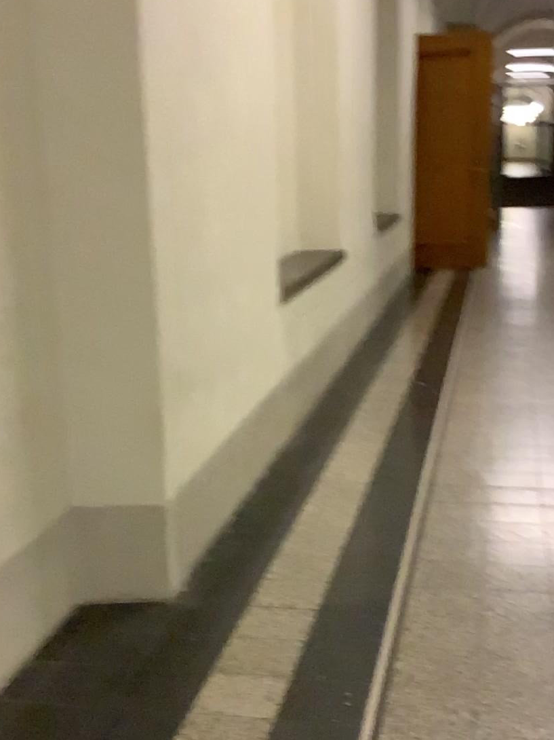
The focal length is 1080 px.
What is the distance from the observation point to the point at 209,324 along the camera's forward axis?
355 centimetres

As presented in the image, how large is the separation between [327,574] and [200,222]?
3.84ft

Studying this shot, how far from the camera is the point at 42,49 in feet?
9.32

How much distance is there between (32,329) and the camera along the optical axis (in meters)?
2.82

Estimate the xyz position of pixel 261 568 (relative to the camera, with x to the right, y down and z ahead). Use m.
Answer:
(-0.05, 0.62, 3.36)

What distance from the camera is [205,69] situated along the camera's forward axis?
3.44m

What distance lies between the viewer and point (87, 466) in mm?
3001

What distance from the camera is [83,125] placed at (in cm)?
288

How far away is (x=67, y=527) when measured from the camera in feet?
9.85

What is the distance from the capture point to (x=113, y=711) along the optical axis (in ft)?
8.16

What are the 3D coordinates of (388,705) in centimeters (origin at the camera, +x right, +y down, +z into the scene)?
(26, 78, 249)

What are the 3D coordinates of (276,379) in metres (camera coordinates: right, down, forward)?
(0.00, 0.04, 4.46)

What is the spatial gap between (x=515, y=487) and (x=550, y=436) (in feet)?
2.55

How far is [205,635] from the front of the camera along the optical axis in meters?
2.91
